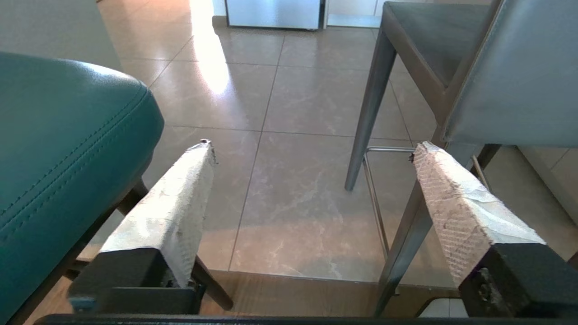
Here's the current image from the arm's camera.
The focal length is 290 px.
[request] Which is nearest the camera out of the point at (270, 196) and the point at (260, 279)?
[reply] the point at (260, 279)
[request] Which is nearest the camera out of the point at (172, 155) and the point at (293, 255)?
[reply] the point at (293, 255)
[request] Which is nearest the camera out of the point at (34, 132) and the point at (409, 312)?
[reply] the point at (34, 132)
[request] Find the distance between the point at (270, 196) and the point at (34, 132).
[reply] about 29.8 in
